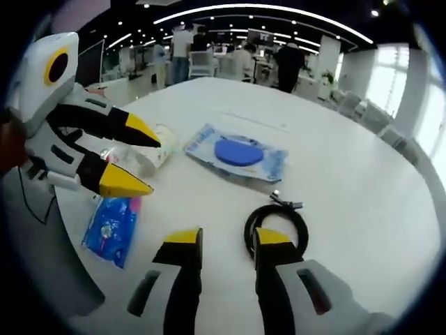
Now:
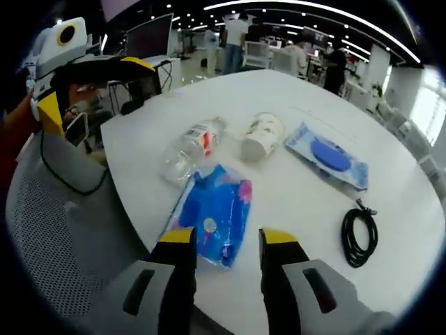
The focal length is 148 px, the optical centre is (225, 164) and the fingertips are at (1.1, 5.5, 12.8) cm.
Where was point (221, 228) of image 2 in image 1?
[115, 235]
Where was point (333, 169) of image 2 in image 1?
[237, 166]
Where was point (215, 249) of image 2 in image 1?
[111, 252]
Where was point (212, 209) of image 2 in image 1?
[109, 220]
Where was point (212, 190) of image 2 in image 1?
[107, 205]
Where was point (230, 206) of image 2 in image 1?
[121, 217]
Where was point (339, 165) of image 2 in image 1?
[245, 160]
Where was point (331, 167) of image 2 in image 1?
[234, 164]
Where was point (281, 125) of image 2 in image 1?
[173, 133]
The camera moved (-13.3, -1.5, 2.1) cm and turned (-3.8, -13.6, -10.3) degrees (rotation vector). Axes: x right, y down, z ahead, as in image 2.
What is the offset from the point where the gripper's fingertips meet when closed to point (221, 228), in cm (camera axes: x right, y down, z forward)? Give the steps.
In image 1: (115, 235)
Lens distortion: too large to triangulate
Depth by eye ≈ 17.6 cm
Right of the camera ≈ -0.5 cm
Down from the camera ≈ 8.1 cm
From the fingertips = (right, down, depth) - fingertips = (-0.5, 8.1, 17.6) - (1.1, 5.5, 12.8) = (-1.6, 2.6, 4.8) cm
Would closing now pinch that exact spot? no
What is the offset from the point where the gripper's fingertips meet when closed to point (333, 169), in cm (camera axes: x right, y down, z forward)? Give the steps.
In image 1: (237, 166)
Lens distortion: too large to triangulate
Depth by eye ≈ 24.5 cm
Right of the camera ≈ 22.0 cm
Down from the camera ≈ 1.1 cm
From the fingertips = (right, down, depth) - fingertips = (22.0, 1.1, 24.5) - (1.1, 5.5, 12.8) = (20.9, -4.4, 11.7) cm
Would closing now pinch that exact spot? no
